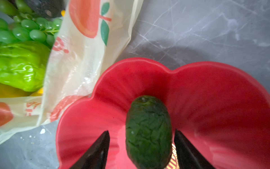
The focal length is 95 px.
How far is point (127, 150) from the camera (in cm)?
8.8
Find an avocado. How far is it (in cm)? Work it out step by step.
Pixel: (148, 131)
Edges: (125, 132), (171, 132)
Span in pixels = 171 − 125 = 46 px
True span ≈ 4.3 cm
Depth = focal length × true span / span in pixels = 95 × 4.3 / 46 = 8.9 cm
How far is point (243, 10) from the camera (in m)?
0.113
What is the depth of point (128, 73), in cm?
10.2
